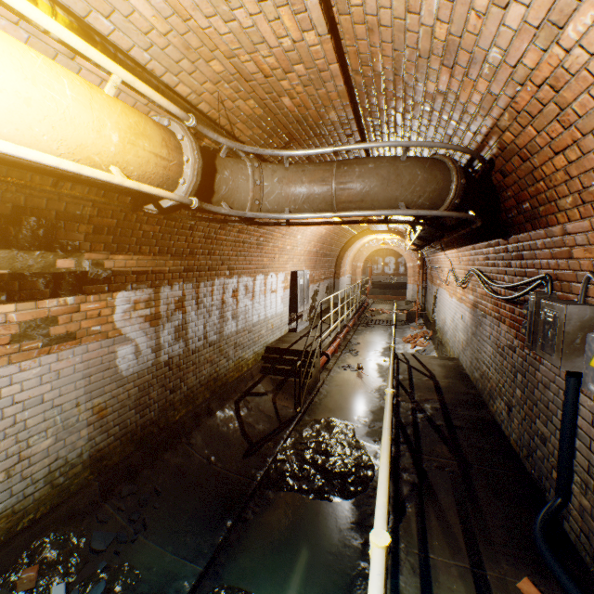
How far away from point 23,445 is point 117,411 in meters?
0.97

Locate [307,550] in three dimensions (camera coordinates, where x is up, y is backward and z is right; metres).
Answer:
(-2.81, -3.29, 0.12)

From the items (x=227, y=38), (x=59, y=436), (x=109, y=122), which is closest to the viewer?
(x=109, y=122)

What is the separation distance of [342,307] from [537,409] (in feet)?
37.8

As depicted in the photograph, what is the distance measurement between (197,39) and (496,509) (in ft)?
15.0

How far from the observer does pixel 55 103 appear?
45.1 inches

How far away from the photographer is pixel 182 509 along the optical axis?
11.9 feet

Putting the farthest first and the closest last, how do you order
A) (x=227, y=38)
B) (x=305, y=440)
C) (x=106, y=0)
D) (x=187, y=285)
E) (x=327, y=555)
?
(x=305, y=440) → (x=187, y=285) → (x=327, y=555) → (x=227, y=38) → (x=106, y=0)

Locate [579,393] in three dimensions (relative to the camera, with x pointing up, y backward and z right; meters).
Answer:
(-0.74, -2.28, 2.17)

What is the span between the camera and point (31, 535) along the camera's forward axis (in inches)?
107

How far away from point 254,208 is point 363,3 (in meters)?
1.48

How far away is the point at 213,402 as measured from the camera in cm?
542

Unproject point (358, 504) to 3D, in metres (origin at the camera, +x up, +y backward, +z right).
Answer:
(-2.74, -3.93, 0.82)

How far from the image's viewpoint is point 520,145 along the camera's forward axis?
7.34ft

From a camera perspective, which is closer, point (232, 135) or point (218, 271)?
point (232, 135)

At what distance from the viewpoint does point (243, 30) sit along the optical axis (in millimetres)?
2014

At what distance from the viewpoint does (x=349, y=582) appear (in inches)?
117

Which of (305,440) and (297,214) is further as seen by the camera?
(305,440)

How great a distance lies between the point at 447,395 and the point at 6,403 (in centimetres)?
557

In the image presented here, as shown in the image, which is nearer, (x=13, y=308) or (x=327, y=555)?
(x=13, y=308)

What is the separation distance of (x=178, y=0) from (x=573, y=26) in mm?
2077

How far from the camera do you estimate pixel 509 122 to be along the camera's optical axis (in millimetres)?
2148

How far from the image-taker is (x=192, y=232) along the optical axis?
14.6 feet
